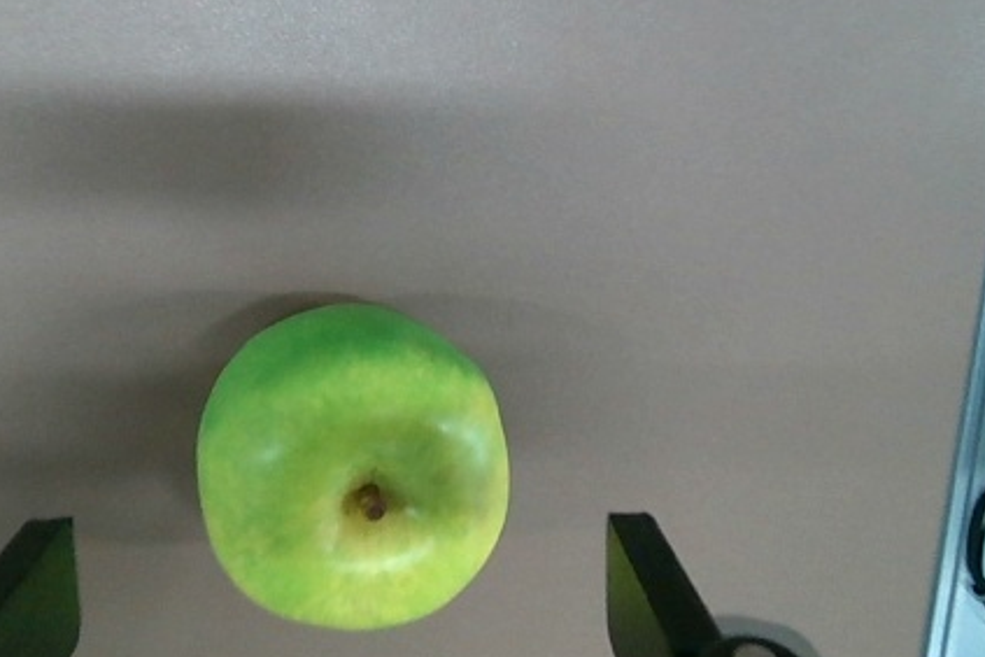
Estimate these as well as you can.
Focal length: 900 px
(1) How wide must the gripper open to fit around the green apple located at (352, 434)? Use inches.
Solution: Around 3.0 inches
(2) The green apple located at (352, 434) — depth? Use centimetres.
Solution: Around 21.4 centimetres
